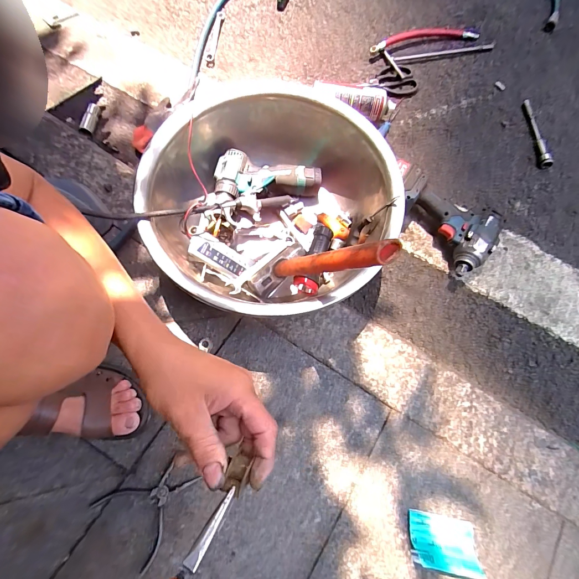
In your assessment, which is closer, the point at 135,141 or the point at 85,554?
the point at 85,554

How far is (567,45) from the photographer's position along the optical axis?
864mm

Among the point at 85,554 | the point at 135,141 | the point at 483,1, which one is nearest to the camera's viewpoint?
the point at 85,554

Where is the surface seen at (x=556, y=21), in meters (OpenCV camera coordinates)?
(0.731, -0.733, 0.862)

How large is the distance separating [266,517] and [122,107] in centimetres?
86.6

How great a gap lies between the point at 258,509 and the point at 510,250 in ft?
2.14

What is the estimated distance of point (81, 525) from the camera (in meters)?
0.45

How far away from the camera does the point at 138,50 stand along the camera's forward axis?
2.532 feet

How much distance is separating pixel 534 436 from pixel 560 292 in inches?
10.74

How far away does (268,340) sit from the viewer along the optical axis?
1.834ft

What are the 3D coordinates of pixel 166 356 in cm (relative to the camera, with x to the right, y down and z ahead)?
(-9.9, 5.4, 25.3)

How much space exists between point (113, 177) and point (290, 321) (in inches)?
17.80

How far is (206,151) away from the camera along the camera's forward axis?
2.098 ft

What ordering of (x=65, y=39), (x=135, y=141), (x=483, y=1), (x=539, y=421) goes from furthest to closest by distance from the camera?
1. (x=483, y=1)
2. (x=65, y=39)
3. (x=135, y=141)
4. (x=539, y=421)

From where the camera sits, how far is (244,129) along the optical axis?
2.015ft

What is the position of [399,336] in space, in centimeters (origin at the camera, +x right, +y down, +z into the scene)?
(20.2, 8.6, 57.9)

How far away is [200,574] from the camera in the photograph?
1.457 ft

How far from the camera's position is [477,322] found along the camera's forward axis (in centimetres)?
58.4

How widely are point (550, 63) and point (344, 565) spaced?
121.8cm

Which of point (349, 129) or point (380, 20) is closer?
point (349, 129)

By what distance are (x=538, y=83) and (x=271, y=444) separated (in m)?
1.04

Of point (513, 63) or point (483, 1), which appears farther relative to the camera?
point (483, 1)

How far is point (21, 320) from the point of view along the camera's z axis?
135 millimetres
